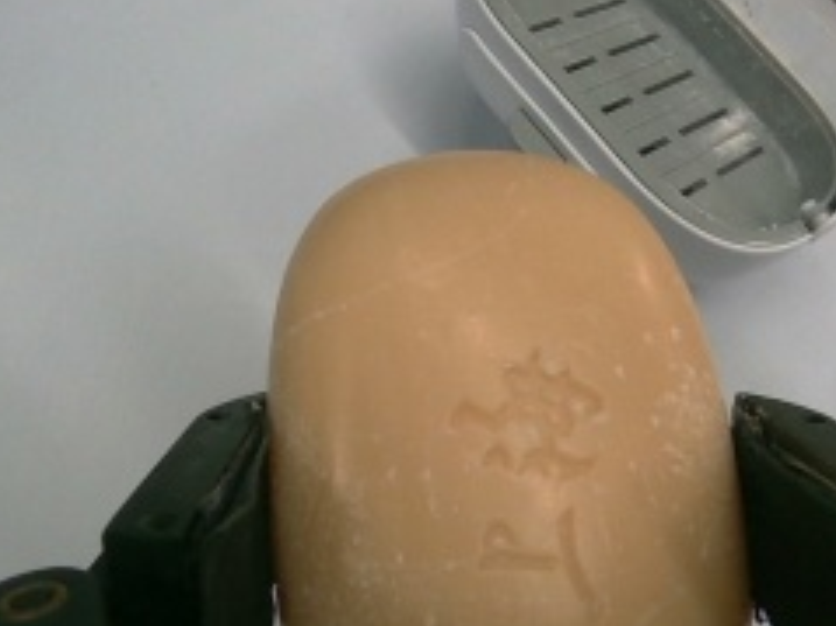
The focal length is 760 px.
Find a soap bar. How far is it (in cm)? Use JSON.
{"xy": [501, 484], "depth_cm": 7.6}
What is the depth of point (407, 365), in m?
0.081
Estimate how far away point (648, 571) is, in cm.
7.7
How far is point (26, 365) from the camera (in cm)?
21.4
